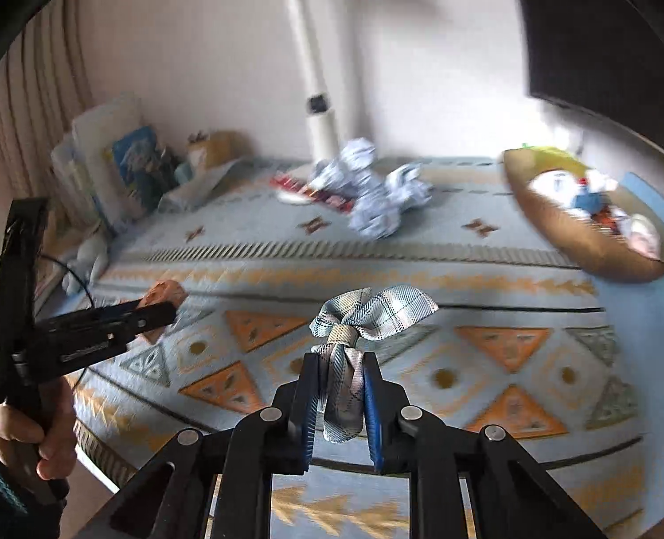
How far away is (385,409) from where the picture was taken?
74 mm

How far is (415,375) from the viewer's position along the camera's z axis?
0.164m

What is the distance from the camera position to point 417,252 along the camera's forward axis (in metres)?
0.262

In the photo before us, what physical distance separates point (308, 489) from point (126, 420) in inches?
6.57

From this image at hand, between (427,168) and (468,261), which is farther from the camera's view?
(427,168)

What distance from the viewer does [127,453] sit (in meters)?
0.132

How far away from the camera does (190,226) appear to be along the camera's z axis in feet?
1.356

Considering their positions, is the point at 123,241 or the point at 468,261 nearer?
the point at 468,261

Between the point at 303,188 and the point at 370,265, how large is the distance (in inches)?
6.25

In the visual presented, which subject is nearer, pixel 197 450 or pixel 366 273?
pixel 197 450

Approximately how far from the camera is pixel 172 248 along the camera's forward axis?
0.369 m

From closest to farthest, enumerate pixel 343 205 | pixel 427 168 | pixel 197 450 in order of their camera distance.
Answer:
pixel 197 450 → pixel 343 205 → pixel 427 168

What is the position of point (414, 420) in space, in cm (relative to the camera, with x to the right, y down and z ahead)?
(2.3, 4.2, 6.6)

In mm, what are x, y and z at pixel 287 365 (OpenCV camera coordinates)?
(-33, 69, 187)

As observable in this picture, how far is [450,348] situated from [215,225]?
36.4cm

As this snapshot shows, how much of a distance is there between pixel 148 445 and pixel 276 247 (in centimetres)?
24.3

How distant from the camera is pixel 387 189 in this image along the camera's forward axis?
0.332 meters

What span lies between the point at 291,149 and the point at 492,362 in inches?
20.28

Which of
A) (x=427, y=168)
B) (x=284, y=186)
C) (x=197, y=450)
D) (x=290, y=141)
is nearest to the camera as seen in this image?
(x=197, y=450)

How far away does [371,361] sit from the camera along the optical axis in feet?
0.343

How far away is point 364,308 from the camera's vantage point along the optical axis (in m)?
0.137

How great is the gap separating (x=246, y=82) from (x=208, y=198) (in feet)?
0.827

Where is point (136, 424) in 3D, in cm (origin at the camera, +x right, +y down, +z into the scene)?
(-16.2, 12.2, 15.4)
